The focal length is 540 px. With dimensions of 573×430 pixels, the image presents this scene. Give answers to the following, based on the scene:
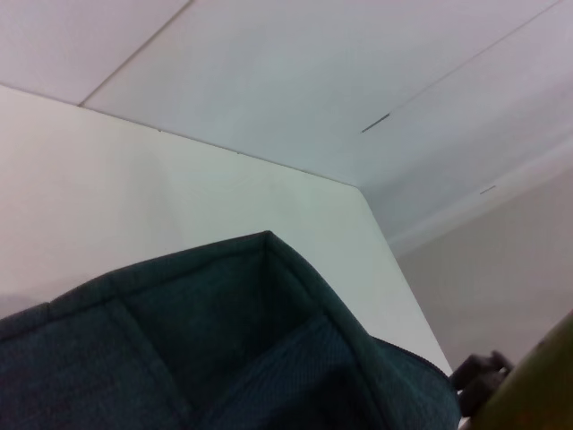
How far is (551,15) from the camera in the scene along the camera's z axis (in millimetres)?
617

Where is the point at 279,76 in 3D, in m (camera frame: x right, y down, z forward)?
(-0.001, -0.134, 0.517)

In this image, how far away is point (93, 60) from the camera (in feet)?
1.319

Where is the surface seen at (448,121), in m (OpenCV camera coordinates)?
(0.245, -0.141, 0.800)

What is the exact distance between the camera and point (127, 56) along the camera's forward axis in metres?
0.414

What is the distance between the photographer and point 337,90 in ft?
1.923

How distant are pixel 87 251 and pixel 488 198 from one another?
118.0 centimetres

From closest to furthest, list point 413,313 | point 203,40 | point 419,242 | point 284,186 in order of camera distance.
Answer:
point 203,40
point 284,186
point 413,313
point 419,242

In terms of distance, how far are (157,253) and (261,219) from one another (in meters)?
0.187

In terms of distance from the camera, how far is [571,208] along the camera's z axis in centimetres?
141.8

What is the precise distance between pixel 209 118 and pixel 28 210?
0.754 ft

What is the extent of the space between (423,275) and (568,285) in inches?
14.31

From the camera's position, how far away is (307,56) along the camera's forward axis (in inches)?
19.87

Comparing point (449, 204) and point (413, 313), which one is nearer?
point (413, 313)

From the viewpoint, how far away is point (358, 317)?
0.666 m

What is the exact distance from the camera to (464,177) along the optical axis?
3.635 feet

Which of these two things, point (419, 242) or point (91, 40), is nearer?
point (91, 40)

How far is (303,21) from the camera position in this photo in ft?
1.500

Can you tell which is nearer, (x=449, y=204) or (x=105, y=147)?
(x=105, y=147)

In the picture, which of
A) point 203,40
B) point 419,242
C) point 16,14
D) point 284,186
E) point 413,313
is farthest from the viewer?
point 419,242

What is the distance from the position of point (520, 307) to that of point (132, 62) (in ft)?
4.409

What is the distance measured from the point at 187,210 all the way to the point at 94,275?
139mm

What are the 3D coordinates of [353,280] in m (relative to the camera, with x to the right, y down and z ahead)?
(0.095, 0.083, 0.712)
